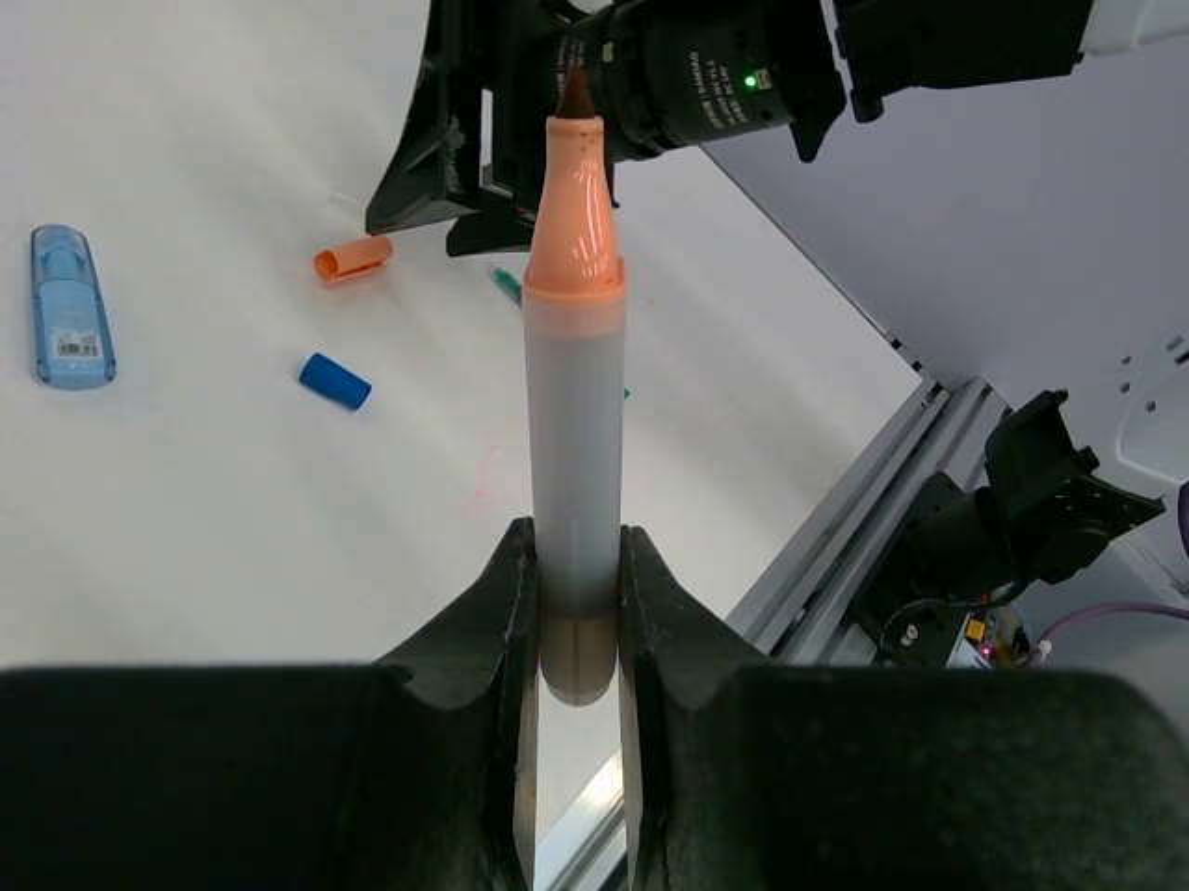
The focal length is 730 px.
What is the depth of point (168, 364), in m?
0.32
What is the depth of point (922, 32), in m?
0.22
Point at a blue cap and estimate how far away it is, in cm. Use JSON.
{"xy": [324, 375], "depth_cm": 34.6}
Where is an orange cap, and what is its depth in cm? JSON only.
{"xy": [348, 260], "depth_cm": 38.4}
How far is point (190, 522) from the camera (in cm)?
29.0
